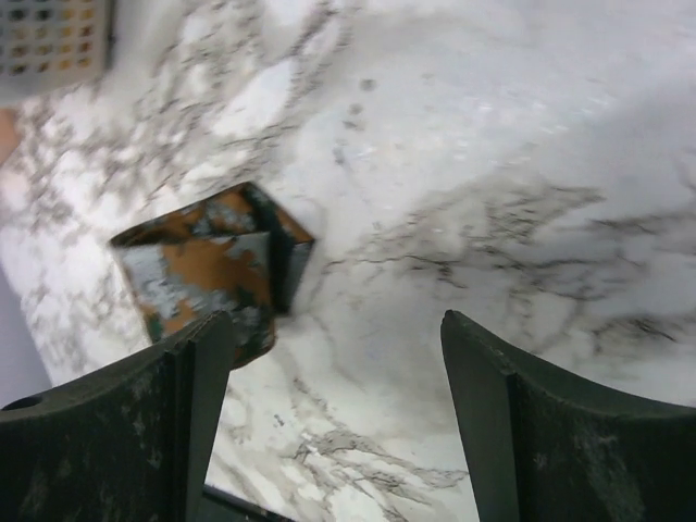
Estimate how much forward motion is left before the fingertips draw even with the fabric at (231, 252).
Projected onto the approach axis, the distance from the fingertips to the fabric comes to 5.5 cm.

How far is the fabric laterally from where the fingertips are?
For the fingers to line up with the fabric, the hand should shift 5.2 cm left.

